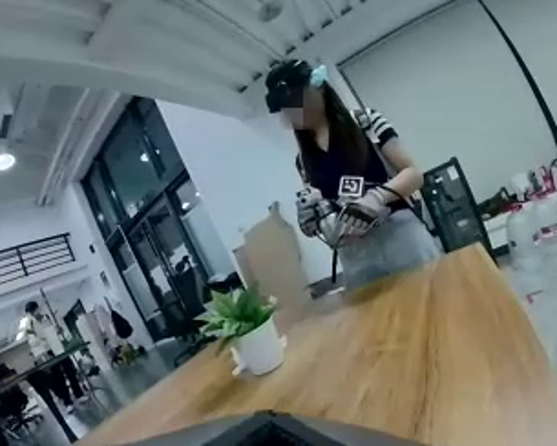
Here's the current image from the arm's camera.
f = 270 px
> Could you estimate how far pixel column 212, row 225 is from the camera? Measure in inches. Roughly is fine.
166in
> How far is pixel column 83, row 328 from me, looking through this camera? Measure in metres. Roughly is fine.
4.42m
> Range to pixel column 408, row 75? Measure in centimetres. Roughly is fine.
277cm
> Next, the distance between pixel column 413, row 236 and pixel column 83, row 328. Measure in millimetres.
5870mm
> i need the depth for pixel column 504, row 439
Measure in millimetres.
140mm
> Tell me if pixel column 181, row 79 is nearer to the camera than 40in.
nope
